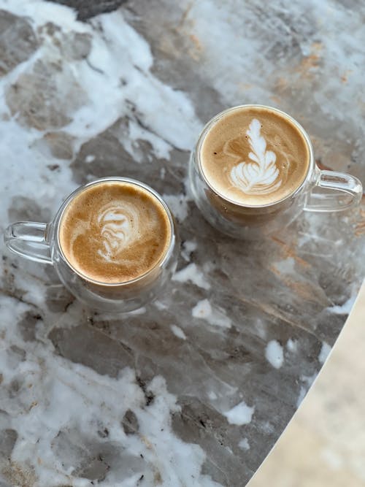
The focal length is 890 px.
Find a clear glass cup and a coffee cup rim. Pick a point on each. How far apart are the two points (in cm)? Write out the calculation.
Clear glass cup: pixel (82, 285), depth ≈ 63.1 cm
Coffee cup rim: pixel (123, 180), depth ≈ 63.4 cm
Gap across the image ≈ 8.0 cm
Depth gap = 63.4 − 63.1 = 0.3 cm
Straight-line distance = √(gap across the image² + depth gap²) = √(8.0² + 0.3²) = 8.0 cm
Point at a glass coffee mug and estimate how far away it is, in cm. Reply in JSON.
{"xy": [105, 243], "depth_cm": 62.2}
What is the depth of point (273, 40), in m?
0.687
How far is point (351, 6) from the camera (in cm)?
68.6
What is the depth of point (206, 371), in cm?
64.8
